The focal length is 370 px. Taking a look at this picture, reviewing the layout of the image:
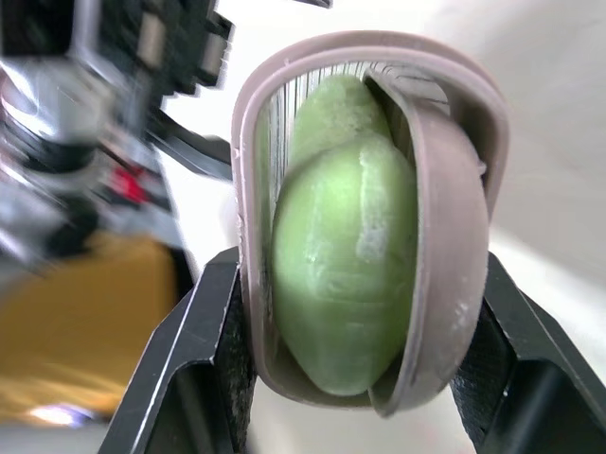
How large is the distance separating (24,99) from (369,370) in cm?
22.2

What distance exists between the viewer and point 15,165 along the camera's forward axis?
248 millimetres

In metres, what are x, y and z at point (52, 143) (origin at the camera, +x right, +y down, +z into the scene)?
(-0.155, -0.052, 0.225)

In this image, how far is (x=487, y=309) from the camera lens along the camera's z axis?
0.064 m

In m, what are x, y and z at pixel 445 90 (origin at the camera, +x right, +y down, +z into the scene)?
(0.023, -0.023, 0.061)

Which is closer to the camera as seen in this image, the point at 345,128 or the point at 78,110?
the point at 345,128

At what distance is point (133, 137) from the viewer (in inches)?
7.17

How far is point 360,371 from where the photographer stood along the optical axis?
0.062m

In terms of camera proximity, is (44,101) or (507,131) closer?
(507,131)

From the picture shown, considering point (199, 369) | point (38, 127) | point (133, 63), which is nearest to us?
point (199, 369)

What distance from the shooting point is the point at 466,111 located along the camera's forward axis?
0.063 m

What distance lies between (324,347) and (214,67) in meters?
0.169

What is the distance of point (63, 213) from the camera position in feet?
0.906

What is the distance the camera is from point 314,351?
62 millimetres

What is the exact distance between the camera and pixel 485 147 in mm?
64

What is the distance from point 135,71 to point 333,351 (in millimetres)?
153

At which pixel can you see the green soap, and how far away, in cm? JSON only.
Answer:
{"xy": [346, 255], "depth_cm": 5.7}
